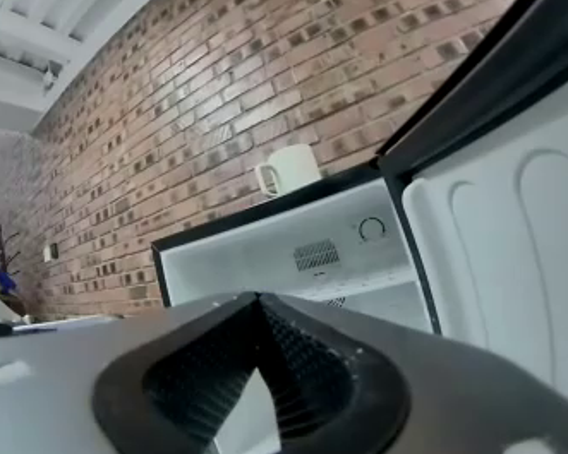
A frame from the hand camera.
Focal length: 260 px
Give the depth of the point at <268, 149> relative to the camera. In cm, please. ~69.2 centimeters
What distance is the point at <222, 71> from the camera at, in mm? ~728 millimeters
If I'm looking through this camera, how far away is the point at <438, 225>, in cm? ~17.5 centimeters
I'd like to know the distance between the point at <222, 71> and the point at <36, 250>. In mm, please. ~1844 millimeters
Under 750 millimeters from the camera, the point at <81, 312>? No
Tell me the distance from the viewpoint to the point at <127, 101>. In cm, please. ~92.2 centimeters
